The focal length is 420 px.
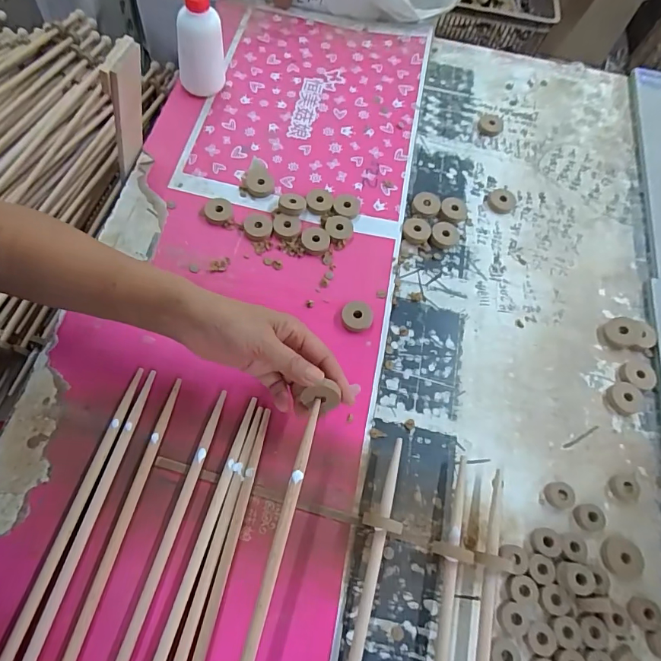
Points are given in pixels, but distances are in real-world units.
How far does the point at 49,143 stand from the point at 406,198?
2.048 ft

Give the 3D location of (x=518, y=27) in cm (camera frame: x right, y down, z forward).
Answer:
(55.7, -92.1, 139.5)

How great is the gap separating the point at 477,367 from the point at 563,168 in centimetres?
34.3

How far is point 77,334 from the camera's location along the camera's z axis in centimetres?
42.2

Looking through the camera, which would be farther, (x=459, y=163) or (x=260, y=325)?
(x=459, y=163)

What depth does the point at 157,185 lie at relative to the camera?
0.520 metres

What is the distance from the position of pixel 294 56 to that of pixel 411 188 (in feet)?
0.958

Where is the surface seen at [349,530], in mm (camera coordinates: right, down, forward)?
(16, 190, 402)

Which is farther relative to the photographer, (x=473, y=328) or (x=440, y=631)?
(x=473, y=328)

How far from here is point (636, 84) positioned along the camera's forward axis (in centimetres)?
71.4

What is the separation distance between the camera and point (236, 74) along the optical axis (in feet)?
2.042

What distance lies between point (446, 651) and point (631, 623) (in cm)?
17.5

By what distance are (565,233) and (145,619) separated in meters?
0.643

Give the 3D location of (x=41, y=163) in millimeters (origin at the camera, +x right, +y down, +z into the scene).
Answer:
(-504, -290, 684)

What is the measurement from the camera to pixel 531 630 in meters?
0.393

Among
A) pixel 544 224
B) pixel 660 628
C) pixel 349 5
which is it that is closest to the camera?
pixel 660 628

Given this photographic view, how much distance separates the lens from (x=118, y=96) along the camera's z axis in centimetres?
43.2

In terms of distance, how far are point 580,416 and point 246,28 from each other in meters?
0.711

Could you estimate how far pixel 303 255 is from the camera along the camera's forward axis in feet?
1.691

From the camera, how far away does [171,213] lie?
1.667 feet

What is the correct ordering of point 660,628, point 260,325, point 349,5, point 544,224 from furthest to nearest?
point 349,5 > point 544,224 > point 660,628 > point 260,325

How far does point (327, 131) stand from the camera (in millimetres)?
608

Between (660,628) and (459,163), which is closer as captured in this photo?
(660,628)
